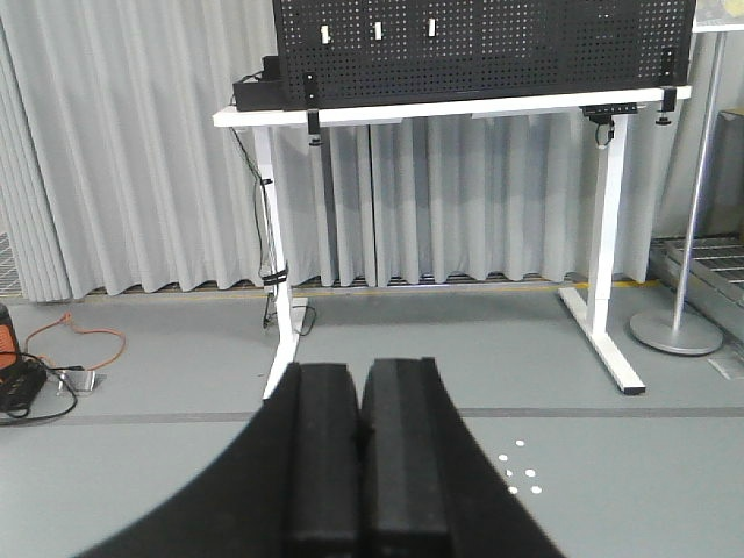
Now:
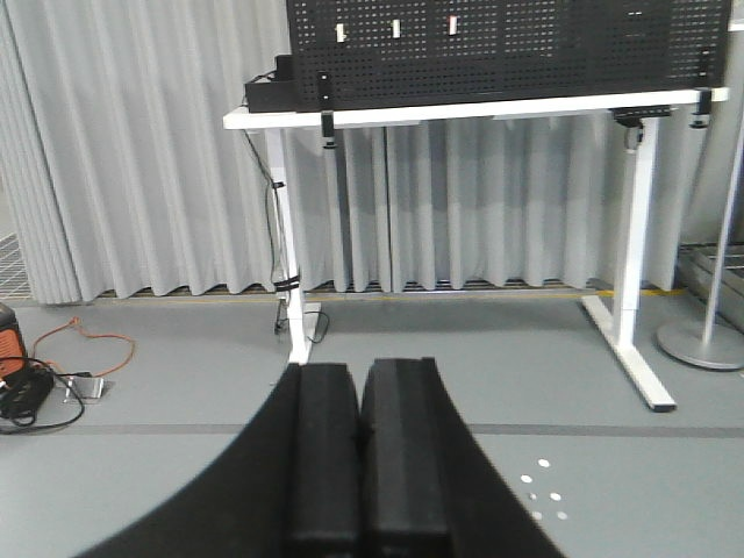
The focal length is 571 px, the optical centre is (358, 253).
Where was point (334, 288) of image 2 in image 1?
[320, 283]
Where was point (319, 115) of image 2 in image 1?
[305, 113]
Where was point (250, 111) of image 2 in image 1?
[238, 109]
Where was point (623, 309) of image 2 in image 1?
[596, 299]
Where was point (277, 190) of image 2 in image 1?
[265, 186]
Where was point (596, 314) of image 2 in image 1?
[573, 305]
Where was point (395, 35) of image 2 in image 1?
[378, 37]
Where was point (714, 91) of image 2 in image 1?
[678, 89]
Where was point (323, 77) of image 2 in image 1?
[309, 77]
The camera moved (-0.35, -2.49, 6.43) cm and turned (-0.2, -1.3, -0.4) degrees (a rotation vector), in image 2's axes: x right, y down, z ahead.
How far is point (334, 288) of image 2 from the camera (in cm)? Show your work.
In image 1: (320, 283)
Lens distortion: small
Corrected for the turn = (320, 283) rotated by (0.2, 1.3, 0.4) degrees = (333, 281)
Parallax in y = 281 - 288 = -7 px, too small to triangulate
Depth: about 233.7 cm
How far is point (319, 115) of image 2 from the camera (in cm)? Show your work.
In image 1: (305, 113)
Lens distortion: small
Corrected for the turn = (305, 113) rotated by (0.2, 1.3, 0.4) degrees = (319, 111)
Parallax in y = 111 - 115 = -4 px, too small to triangulate
Depth: about 136.6 cm
